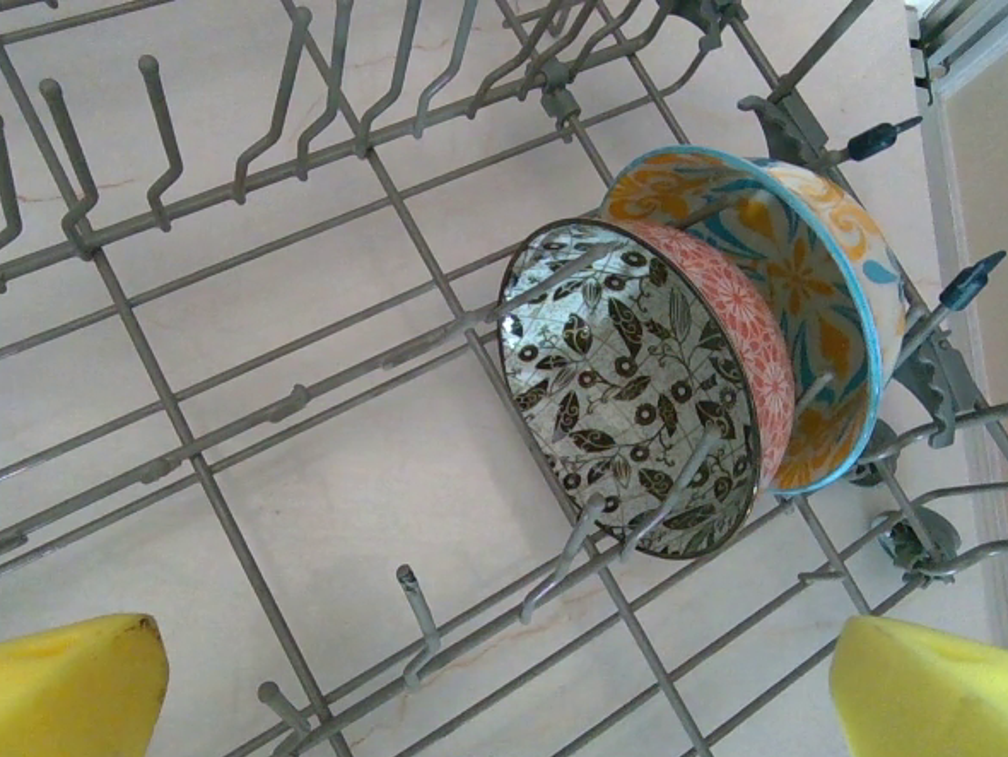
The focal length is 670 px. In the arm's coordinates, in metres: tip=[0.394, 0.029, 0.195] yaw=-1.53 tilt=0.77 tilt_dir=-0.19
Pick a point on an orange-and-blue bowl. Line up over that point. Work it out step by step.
Orange-and-blue bowl: pixel (810, 274)
Spot straight below the gripper: (425, 626)
Offset right in the image ≈ 0.128 m
Offset up in the image ≈ 0.115 m
Image right, in the arm's axes = (cos(yaw), sin(yaw)) = (cos(-1.53), sin(-1.53)) = (0.041, -0.999)
Image up, in the arm's axes = (-sin(yaw), cos(yaw)) = (0.999, 0.041)
Move = offset right × image right + offset up × image up = 0.128 × (0.041, -0.999) + 0.115 × (0.999, 0.041) = (0.120, -0.123) m
Target = tip + move = (0.394, 0.029) + (0.120, -0.123) = (0.514, -0.094) m
Length of the move = √(0.120² + (-0.123)²) = 0.172 m
Already lined up (within 0.02 m)? 0.172 ≥ 0.02, so no
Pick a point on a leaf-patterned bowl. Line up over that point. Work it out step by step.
Leaf-patterned bowl: pixel (631, 385)
Spot straight below the gripper: (425, 626)
Offset right in the image ≈ 0.085 m
Offset up in the image ≈ 0.091 m
Image right, in the arm's axes = (cos(yaw), sin(yaw)) = (cos(-1.53), sin(-1.53)) = (0.041, -0.999)
Image up, in the arm's axes = (-sin(yaw), cos(yaw)) = (0.999, 0.041)
Move = offset right × image right + offset up × image up = 0.085 × (0.041, -0.999) + 0.091 × (0.999, 0.041) = (0.094, -0.081) m
Target = tip + move = (0.394, 0.029) + (0.094, -0.081) = (0.488, -0.052) m
Length of the move = √(0.094² + (-0.081)²) = 0.124 m
Already lined up (within 0.02 m)? 0.124 ≥ 0.02, so no
